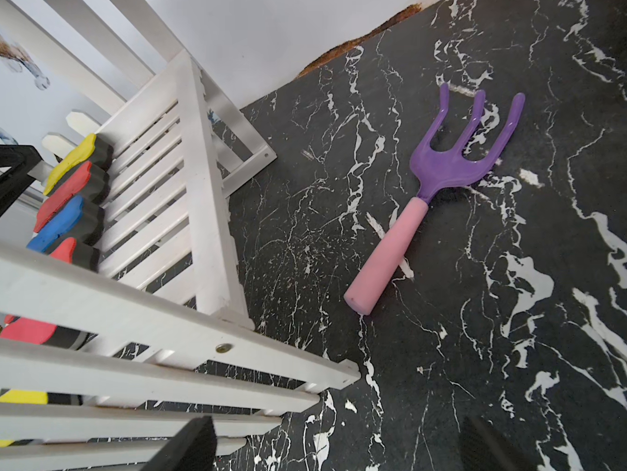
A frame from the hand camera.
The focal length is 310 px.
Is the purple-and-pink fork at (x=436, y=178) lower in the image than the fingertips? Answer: no
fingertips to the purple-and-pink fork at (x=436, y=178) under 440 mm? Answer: yes
